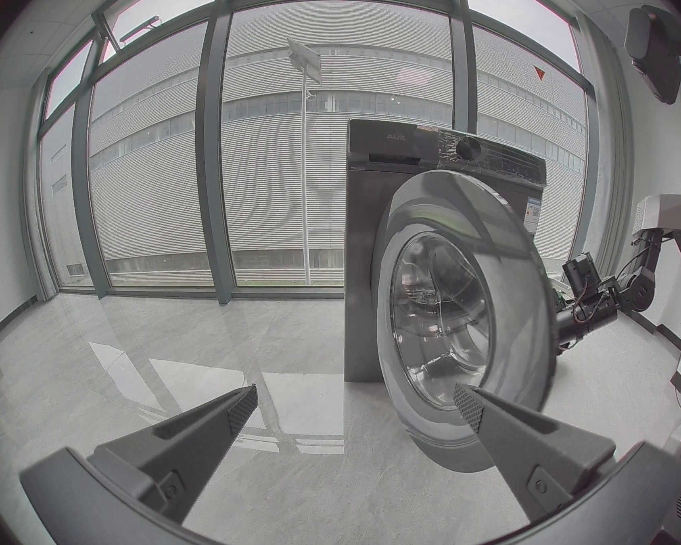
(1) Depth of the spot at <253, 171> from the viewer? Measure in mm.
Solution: about 1151 mm
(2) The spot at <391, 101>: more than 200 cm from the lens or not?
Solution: no
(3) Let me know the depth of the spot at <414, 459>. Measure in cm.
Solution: about 44.8 cm
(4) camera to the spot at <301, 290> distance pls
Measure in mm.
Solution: about 1384 mm
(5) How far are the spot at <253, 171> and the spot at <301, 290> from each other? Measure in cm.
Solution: about 80.9 cm
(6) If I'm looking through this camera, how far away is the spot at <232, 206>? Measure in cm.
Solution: about 122.6 cm
